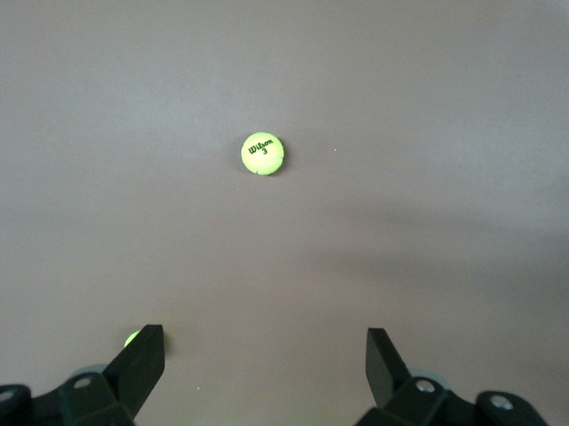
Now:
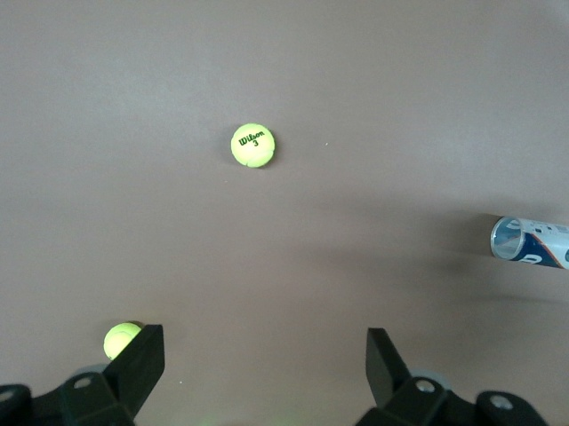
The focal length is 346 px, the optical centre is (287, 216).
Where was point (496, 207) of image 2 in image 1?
[510, 208]
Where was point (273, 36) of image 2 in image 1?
[279, 48]
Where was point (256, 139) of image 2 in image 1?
[265, 147]
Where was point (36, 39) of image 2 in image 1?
[59, 62]
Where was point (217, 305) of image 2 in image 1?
[232, 311]
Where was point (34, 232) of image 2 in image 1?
[58, 242]
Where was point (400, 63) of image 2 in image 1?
[405, 67]
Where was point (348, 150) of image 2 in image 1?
[357, 155]
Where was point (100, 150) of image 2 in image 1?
[118, 163]
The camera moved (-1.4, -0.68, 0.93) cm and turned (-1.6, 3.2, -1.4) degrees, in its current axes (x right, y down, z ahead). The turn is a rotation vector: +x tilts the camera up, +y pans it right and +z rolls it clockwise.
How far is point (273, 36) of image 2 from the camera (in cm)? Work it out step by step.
Match in image 1: (279, 48)
Lens distortion: small
Without the rotation = (279, 48) rotated by (1.6, -3.2, 1.4) degrees = (264, 35)
Disparity in x = 264 - 273 = -9 px, too small to triangulate
Depth by eye ≈ 55.2 cm
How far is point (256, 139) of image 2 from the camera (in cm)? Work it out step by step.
Match in image 1: (265, 147)
Lens distortion: small
Without the rotation = (265, 147) rotated by (1.6, -3.2, 1.4) degrees = (247, 136)
Disparity in x = 247 - 256 = -9 px, too small to triangulate
Depth by eye ≈ 52.3 cm
